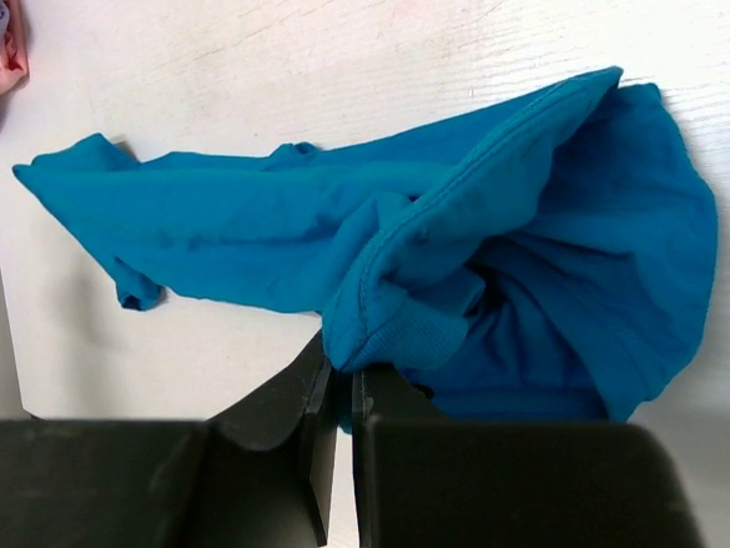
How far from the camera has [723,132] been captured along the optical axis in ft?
0.58

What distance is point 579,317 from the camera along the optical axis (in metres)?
0.20

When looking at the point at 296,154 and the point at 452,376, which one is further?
the point at 296,154

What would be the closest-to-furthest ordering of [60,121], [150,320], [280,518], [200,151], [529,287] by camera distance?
[280,518]
[529,287]
[200,151]
[150,320]
[60,121]

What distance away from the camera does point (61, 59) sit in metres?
0.51

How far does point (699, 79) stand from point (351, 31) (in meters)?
0.17

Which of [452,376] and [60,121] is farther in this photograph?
[60,121]

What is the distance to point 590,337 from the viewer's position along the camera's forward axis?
0.20 m

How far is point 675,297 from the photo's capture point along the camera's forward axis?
17.9cm

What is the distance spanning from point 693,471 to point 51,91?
2.124 feet

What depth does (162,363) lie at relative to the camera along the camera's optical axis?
46.0cm

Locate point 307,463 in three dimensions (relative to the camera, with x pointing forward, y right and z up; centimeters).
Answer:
(7.2, -0.9, -2.8)

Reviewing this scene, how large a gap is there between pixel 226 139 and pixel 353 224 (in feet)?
0.53

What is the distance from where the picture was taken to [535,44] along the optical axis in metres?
0.21

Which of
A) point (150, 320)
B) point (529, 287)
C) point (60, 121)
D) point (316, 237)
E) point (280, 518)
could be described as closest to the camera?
point (280, 518)

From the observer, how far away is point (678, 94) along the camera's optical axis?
18.3cm

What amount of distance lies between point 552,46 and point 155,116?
32.7 centimetres

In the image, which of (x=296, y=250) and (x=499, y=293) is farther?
(x=296, y=250)

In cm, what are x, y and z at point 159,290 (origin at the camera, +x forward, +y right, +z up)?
(43.9, -18.5, -1.5)

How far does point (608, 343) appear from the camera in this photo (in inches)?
7.77

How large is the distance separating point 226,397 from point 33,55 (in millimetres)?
458

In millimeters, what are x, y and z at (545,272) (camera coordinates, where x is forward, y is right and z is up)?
(214, 80, 1)

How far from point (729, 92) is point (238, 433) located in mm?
201
